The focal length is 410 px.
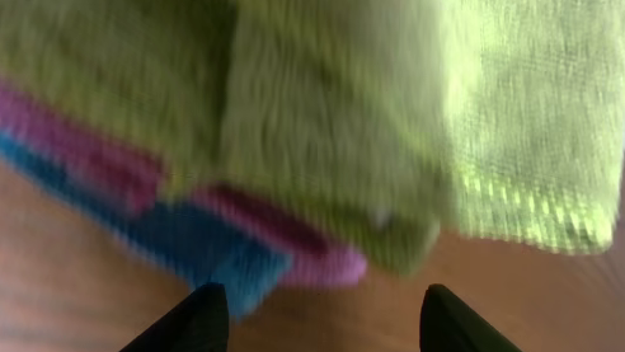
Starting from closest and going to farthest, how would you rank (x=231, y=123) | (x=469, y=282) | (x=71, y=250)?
(x=231, y=123) → (x=71, y=250) → (x=469, y=282)

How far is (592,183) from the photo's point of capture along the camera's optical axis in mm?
89

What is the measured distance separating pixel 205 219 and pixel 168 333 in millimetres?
63

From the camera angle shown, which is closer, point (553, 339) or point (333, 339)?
point (333, 339)

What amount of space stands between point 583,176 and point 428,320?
4.6 cm

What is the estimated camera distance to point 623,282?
450mm

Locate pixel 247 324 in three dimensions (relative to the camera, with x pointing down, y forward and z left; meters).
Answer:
(0.071, 0.200, 0.031)

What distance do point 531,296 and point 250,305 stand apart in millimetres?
291

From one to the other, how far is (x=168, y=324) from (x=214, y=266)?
6.1cm

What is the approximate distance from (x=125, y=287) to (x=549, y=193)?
0.157 m

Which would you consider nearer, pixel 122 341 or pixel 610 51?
pixel 610 51

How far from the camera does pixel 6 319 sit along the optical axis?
149 mm

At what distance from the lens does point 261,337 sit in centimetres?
20.4

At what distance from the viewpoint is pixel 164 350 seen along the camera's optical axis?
0.065 m

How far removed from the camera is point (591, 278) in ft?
1.334

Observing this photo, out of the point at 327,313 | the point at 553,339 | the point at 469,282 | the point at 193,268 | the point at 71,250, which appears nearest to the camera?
the point at 193,268

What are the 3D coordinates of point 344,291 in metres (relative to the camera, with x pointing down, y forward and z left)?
(0.064, 0.234, -0.018)

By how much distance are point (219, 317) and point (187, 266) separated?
43mm

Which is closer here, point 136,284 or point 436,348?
point 436,348

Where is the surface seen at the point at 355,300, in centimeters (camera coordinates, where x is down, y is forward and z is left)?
(7.1, 23.7, -2.4)

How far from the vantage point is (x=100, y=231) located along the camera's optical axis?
0.540 ft

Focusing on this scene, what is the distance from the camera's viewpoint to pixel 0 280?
14.7 centimetres

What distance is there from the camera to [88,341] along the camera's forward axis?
0.163 m
